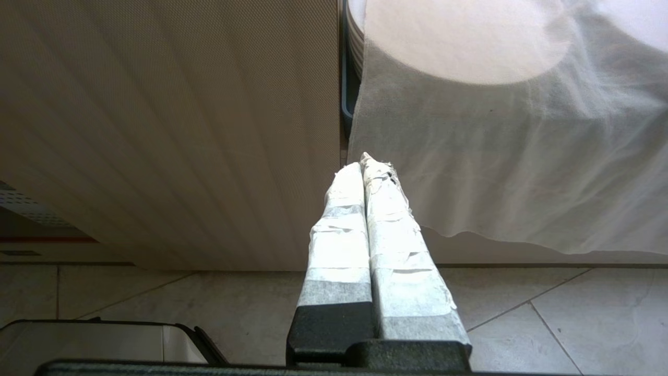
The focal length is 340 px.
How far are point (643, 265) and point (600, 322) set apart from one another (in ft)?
0.55

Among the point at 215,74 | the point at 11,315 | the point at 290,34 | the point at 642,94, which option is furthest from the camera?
the point at 11,315

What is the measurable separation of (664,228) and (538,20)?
354 mm

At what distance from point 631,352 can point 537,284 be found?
0.591 ft

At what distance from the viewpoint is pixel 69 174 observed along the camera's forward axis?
369 millimetres

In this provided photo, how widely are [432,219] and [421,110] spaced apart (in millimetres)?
195

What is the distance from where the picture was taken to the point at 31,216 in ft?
2.00

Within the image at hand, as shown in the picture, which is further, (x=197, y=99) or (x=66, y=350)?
(x=66, y=350)

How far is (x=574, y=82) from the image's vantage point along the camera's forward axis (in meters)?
0.32

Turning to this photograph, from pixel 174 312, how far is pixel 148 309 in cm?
5.4

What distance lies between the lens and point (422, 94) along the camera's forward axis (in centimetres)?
30.6

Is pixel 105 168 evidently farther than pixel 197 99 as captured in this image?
Yes

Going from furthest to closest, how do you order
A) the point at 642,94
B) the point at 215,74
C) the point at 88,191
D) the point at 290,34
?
the point at 88,191 → the point at 642,94 → the point at 215,74 → the point at 290,34

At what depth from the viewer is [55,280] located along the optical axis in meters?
0.70

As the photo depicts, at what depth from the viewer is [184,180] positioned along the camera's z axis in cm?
37.7

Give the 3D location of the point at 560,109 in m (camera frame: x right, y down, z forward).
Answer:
(0.212, -0.076, 0.310)

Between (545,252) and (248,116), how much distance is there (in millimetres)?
580

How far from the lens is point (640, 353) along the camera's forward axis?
1.967 ft

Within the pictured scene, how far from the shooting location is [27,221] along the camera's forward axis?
627 mm

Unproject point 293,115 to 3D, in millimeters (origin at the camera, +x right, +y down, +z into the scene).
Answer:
(-36, -64, 286)

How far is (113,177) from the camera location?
1.223ft

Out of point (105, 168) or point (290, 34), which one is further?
point (105, 168)

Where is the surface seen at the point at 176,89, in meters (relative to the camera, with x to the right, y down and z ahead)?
(-0.126, -0.080, 0.262)
